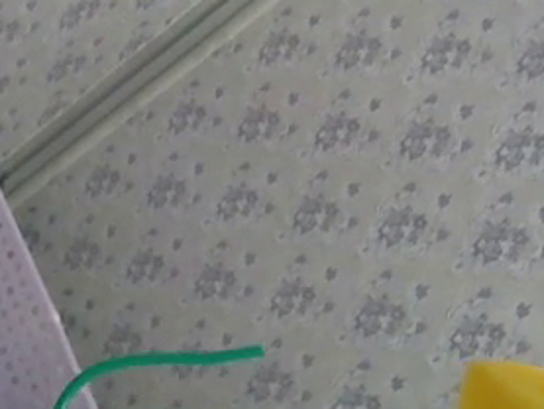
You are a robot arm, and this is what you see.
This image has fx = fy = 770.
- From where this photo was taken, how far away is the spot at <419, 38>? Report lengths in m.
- The spot at <419, 38> sits about 0.787 m away.
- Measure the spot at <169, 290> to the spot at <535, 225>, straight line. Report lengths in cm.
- About 37.0 cm, straight-line.
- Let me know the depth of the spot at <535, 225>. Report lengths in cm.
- Looks like 73.2 cm.
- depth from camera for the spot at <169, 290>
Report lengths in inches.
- It's about 33.5 in away.
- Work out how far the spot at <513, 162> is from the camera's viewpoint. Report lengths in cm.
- The depth is 74.3 cm.
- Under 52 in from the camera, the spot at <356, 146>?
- yep
